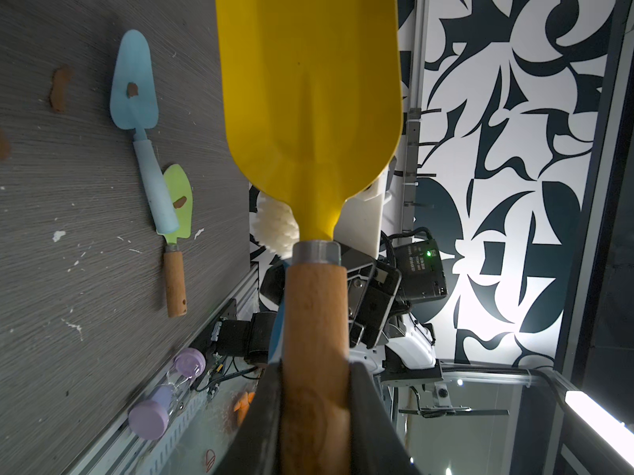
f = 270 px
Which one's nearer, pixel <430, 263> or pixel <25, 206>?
pixel <25, 206>
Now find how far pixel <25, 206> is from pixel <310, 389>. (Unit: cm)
approx. 24.7 centimetres
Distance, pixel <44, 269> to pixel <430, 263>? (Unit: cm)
approx. 33.1 centimetres
